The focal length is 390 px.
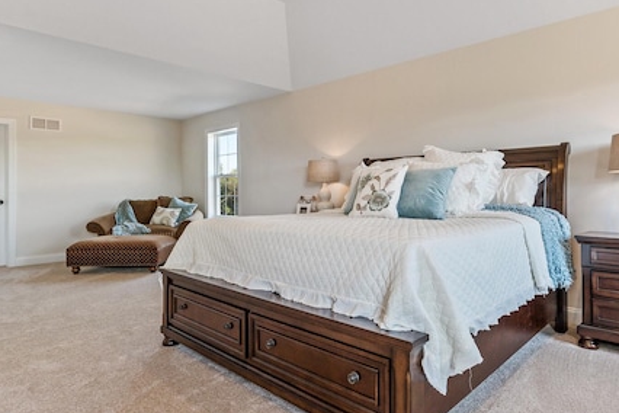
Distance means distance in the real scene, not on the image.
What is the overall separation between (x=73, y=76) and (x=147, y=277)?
97.0 inches

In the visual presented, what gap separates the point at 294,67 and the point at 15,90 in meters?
3.60

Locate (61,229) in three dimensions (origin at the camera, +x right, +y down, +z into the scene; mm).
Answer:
(-3679, 315, 6153)

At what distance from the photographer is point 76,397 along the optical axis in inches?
82.8

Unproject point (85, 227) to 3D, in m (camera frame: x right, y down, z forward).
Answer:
(-3.45, 0.30, 6.35)

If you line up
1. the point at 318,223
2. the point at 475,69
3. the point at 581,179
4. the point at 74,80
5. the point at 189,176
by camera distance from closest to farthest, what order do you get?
1. the point at 318,223
2. the point at 581,179
3. the point at 475,69
4. the point at 74,80
5. the point at 189,176

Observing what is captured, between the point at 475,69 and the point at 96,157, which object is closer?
the point at 475,69

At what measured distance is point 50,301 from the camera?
3901 mm

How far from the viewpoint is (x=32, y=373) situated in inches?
94.6

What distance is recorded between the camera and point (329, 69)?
4470mm

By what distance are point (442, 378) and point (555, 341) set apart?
1.78m

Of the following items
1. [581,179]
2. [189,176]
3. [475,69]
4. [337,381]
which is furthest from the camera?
[189,176]

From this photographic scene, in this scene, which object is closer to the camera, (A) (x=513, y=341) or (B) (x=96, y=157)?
(A) (x=513, y=341)

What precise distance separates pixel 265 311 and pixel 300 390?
1.30 ft

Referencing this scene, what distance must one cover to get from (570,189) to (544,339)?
1146mm

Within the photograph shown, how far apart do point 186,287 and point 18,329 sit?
1561 mm

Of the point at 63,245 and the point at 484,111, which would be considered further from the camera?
the point at 63,245

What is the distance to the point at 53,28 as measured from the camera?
3201 mm

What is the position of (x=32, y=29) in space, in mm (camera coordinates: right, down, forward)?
(-2156, -1393, 3147)

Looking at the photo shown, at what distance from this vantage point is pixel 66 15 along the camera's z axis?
10.4 feet

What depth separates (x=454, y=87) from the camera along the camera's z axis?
11.7ft

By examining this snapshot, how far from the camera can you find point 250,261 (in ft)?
7.35

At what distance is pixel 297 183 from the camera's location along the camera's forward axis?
521 centimetres
